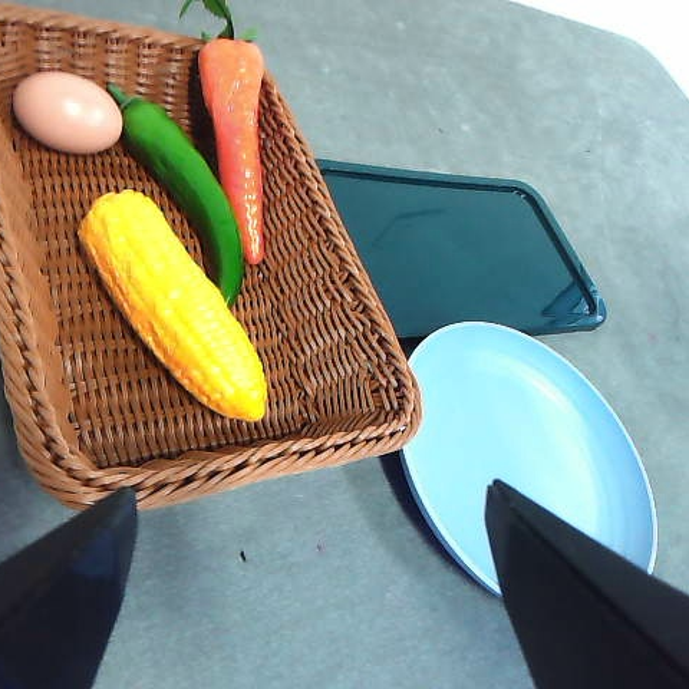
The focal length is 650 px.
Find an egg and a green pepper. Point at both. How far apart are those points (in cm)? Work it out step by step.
Egg: pixel (65, 111), depth ≈ 37.0 cm
Green pepper: pixel (184, 178), depth ≈ 39.5 cm
Gap across the image ≈ 7.0 cm
Depth gap = 39.5 - 37.0 = 2.5 cm
Distance = √(gap across the image² + depth gap²) = √(7.0² + 2.5²) = 7.4 cm
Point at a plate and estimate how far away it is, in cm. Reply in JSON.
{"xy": [534, 445], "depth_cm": 46.1}
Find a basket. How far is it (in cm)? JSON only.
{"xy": [10, 286], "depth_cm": 27.8}
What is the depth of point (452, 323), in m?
0.489
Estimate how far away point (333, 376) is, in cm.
36.9
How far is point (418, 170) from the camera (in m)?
0.576
